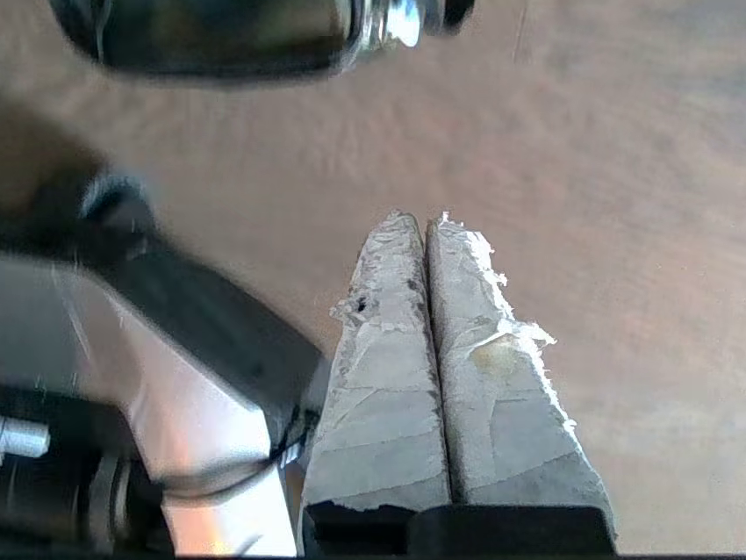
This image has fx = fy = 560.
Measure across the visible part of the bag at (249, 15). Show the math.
Actual span ≈ 32.0 cm
Edge pixels: (55, 15), (467, 15)
Span in pixels = 467 - 55 = 412 px
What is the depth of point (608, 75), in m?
0.488
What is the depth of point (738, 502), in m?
0.633
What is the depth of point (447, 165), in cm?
53.8
